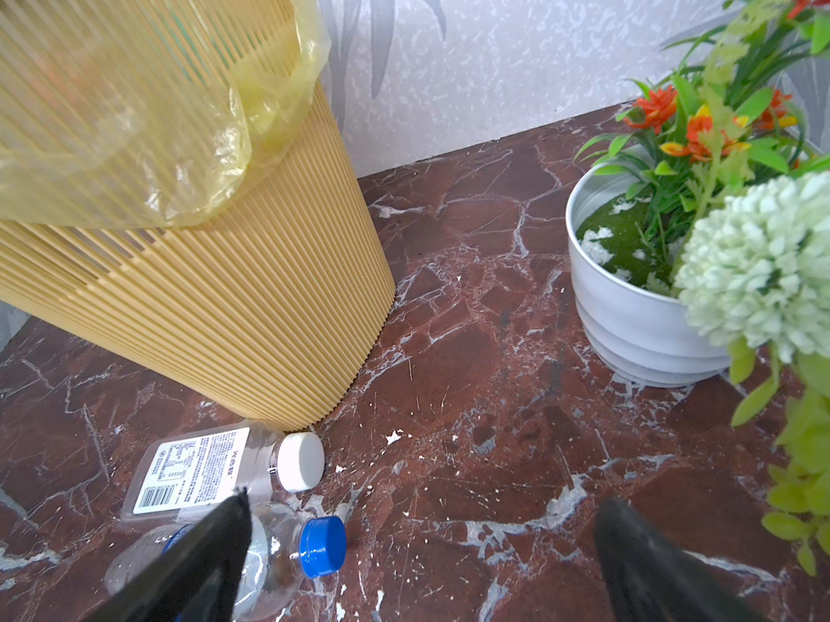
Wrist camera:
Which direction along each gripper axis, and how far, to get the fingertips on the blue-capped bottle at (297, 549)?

Go 7.6 cm left, 14.5 cm down and 7.9 cm forward.

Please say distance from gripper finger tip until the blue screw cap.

Roughly 16.0 cm.

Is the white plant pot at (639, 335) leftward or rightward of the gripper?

Right, that's it.

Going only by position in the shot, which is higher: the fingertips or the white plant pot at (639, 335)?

In the shot, the white plant pot at (639, 335) appears higher than the fingertips.

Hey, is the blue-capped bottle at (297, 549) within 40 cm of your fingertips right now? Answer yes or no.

yes

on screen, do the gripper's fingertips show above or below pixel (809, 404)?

The gripper's fingertips appear below pixel (809, 404) in the image.

